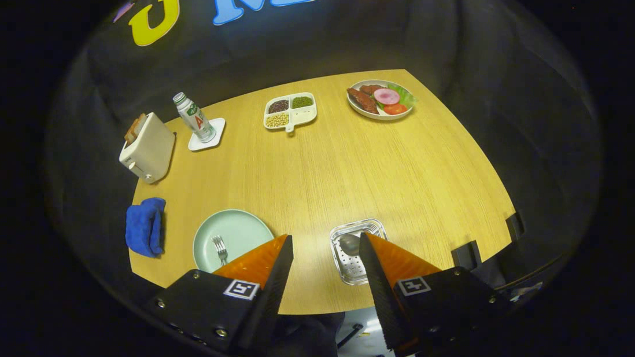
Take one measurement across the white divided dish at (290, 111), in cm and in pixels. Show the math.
Actual span ≈ 16.9 cm
Edges: (263, 119), (316, 107)
Span in the image = √((316 − 263)² + (119 − 107)²) = 54 px
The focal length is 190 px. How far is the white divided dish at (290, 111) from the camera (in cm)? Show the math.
Depth = focal length × actual span ÷ span in the image = 190 × 16.9 ÷ 54 = 59.5 cm
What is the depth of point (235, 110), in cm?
61.9
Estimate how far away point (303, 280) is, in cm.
26.8
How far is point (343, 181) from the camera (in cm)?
39.9
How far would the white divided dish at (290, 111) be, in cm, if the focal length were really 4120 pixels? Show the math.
Depth = focal length × actual span ÷ span in the image = 4120 × 16.9 ÷ 54 = 1289.4 cm
